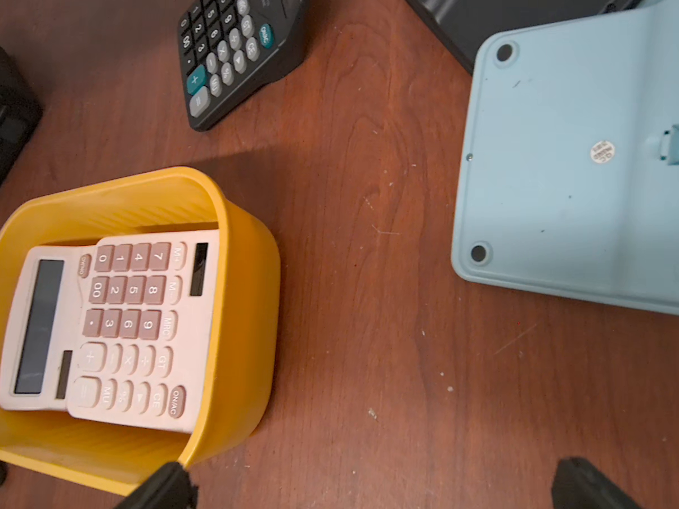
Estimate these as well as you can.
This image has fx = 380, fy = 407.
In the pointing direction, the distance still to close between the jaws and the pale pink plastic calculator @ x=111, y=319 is 15 cm.
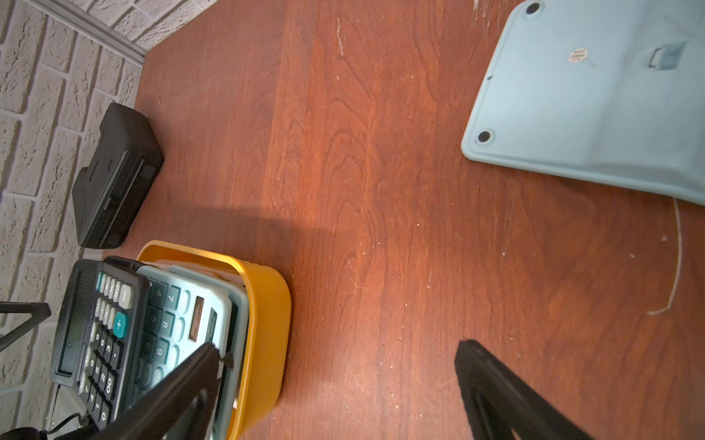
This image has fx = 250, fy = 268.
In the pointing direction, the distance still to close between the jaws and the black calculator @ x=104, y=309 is 10 cm.
